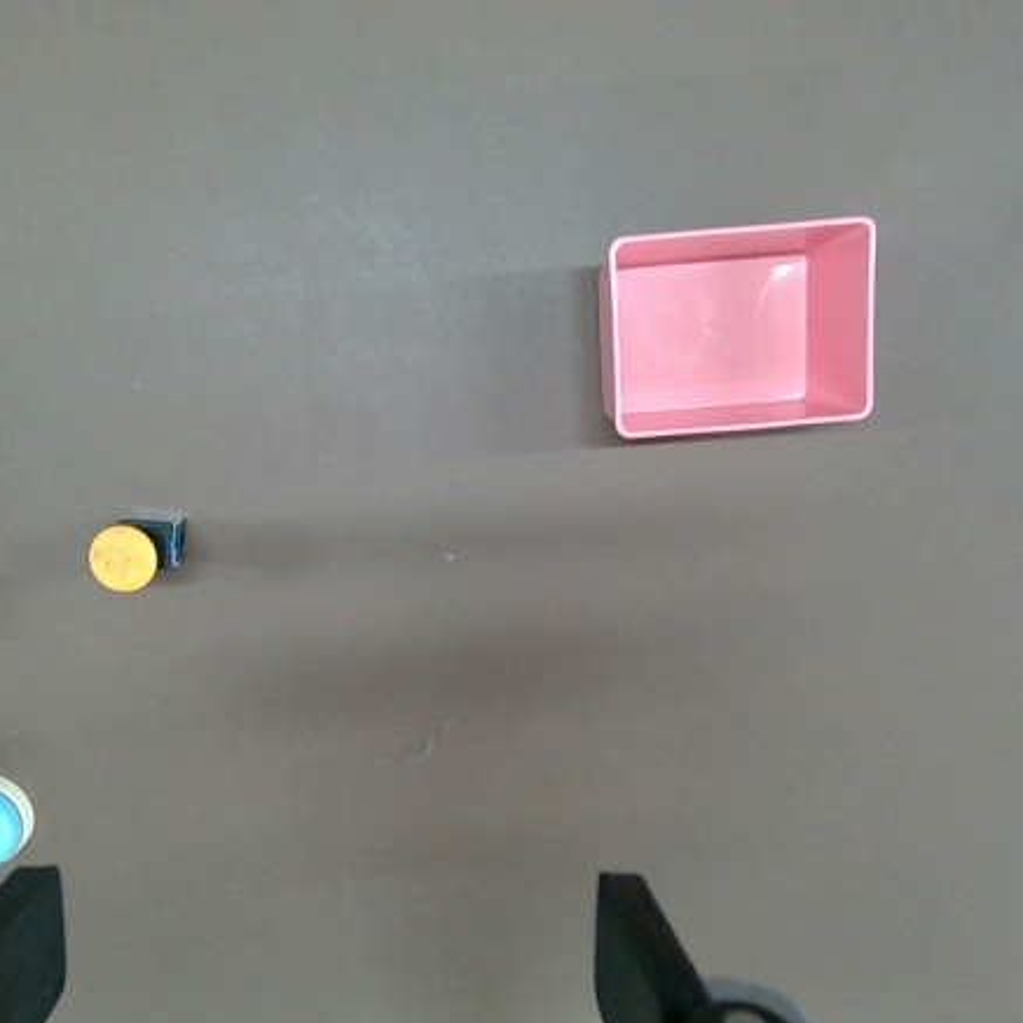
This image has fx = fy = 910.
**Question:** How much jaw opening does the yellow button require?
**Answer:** 0.040 meters.

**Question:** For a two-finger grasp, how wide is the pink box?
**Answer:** 0.153 meters.

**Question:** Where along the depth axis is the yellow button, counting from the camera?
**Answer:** 0.524 meters.

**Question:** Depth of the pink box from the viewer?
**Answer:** 0.565 meters.

